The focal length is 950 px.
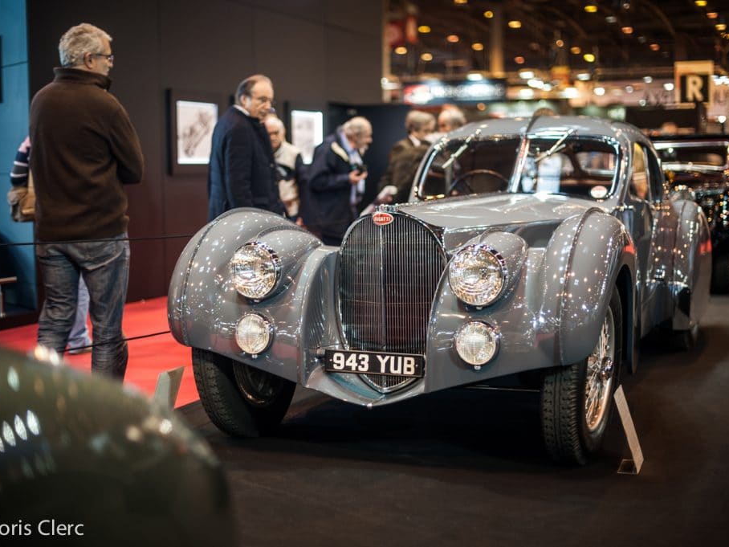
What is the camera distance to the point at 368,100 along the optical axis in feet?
47.7

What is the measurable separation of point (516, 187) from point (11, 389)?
4.62 metres

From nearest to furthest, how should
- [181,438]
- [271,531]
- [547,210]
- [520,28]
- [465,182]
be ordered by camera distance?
1. [181,438]
2. [271,531]
3. [547,210]
4. [465,182]
5. [520,28]

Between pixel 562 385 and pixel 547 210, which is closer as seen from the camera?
pixel 562 385

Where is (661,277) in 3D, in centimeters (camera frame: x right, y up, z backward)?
(194, -3, -622)

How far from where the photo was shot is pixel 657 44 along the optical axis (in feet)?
145

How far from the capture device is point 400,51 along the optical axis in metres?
48.0

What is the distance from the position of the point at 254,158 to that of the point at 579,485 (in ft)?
11.7

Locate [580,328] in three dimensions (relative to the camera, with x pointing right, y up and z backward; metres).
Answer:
(0.91, -0.23, -4.03)

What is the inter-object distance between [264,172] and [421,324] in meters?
2.57

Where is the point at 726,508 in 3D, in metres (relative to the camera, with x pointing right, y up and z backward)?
(1.42, -0.92, -3.72)

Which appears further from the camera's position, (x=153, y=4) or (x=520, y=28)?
(x=520, y=28)

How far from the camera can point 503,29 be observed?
1603 inches

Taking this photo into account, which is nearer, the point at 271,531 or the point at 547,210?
the point at 271,531

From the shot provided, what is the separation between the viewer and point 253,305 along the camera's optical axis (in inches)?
179

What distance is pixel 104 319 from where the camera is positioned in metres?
4.97

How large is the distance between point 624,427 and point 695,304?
267cm

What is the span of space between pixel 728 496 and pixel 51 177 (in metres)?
3.52

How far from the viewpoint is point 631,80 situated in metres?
45.3

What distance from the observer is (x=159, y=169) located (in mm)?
10028

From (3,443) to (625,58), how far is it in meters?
48.2

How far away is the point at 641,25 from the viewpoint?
38616 millimetres

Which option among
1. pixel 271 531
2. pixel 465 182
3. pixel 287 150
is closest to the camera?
pixel 271 531
